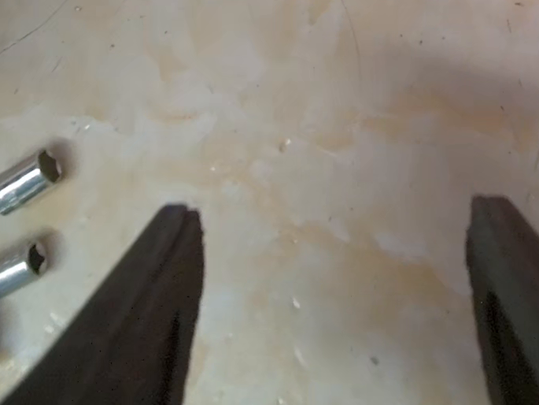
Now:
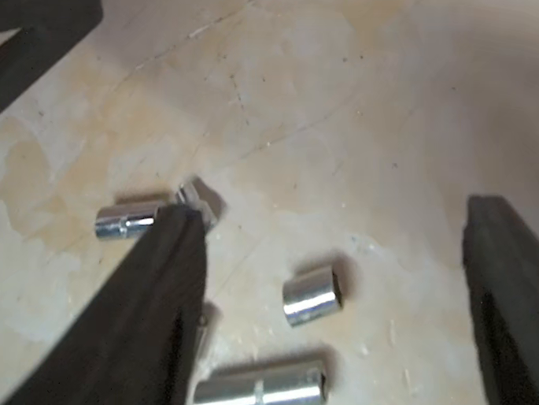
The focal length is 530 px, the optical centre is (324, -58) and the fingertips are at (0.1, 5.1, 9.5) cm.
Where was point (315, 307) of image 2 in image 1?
[22, 187]
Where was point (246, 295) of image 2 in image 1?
out of view
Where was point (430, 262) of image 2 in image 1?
[145, 121]
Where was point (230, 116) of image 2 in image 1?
out of view
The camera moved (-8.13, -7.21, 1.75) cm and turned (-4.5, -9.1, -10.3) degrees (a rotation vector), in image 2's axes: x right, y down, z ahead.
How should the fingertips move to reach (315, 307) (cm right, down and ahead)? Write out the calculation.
In image 1: (22, 187)
Lens distortion: small
With the camera's turn undone = (22, 187) rotated by (4.5, 9.1, 10.3) degrees = (101, 78)
Disparity in y = 78 − 307 = -229 px
Pixels from centre = 78 − (-58) = 136 px
Depth = (focal length × move down − pixels from centre × move ahead) ÷ disparity = (530 × (-7.21) − 136 × 1.75) ÷ (-229) = (-3821.3 − 238) ÷ (-229) = -4059.3 ÷ (-229) = 17.7 cm
Right of the camera ≈ -0.3 cm
Down from the camera ≈ 11.4 cm
Offset = (right, down, depth) − fingertips = (-0.3, 11.4, 17.7) − (0.1, 5.1, 9.5) = (-0.4, 6.3, 8.2) cm
Is that point where the fingertips would close? no
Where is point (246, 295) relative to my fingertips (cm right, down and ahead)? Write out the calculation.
In image 1: out of view, so can't triangulate
Depth ≈ 19.9 cm
Right of the camera ≈ -2.9 cm
Down from the camera ≈ 12.4 cm
Offset = (right, down, depth) − fingertips = (-2.9, 12.4, 19.9) − (0.1, 5.1, 9.5) = (-3.0, 7.3, 10.4) cm
Is that point where the fingertips would close? no
